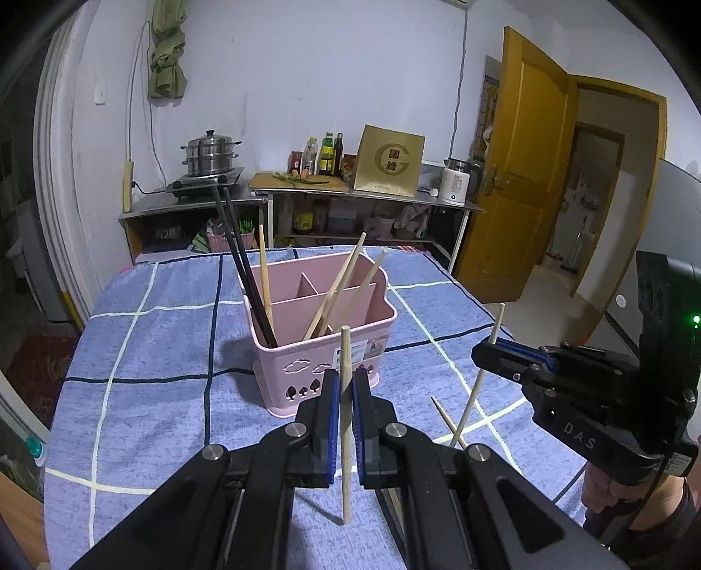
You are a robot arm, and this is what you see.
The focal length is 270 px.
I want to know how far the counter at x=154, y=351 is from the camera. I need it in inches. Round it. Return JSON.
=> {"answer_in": 12}
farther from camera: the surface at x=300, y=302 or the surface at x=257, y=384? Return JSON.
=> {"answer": "surface at x=257, y=384"}
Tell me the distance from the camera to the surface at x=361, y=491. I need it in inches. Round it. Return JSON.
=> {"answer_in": 9}
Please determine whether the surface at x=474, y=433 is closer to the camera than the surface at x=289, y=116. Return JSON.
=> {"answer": true}
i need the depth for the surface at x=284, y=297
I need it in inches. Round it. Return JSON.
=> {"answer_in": 12}
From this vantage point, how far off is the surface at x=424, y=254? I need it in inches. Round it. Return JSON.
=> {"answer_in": 26}
